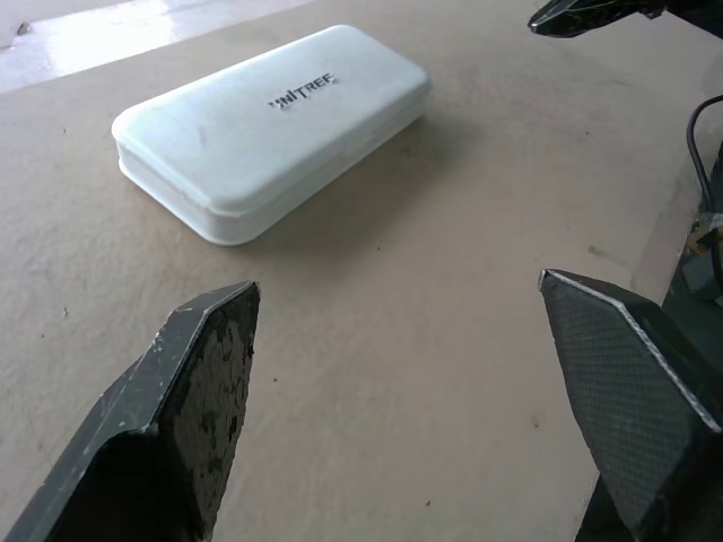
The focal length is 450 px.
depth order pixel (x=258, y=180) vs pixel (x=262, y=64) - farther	pixel (x=262, y=64)
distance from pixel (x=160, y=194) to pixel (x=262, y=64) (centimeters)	10
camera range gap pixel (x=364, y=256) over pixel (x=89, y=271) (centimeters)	3
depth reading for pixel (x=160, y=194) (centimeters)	20
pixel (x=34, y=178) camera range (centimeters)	21
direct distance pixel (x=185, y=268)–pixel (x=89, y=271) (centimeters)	4
